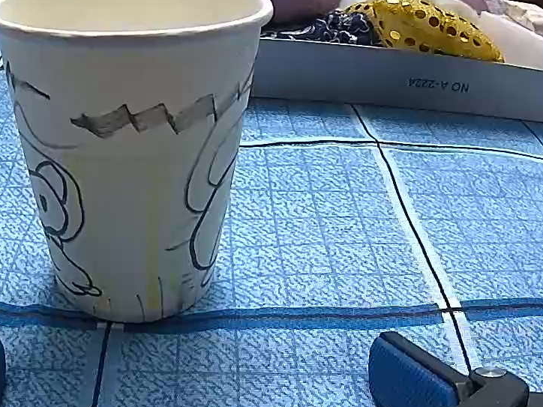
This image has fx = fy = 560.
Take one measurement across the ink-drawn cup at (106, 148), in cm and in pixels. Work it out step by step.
Actual size: about 5.8 cm
Edges: (28, 170), (244, 112)
Apparent size = sqrt((244 - 28)^2 + (170 - 112)^2) = 224 px
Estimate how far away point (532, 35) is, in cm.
28.5
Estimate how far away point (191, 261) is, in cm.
16.2
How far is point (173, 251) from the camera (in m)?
0.154
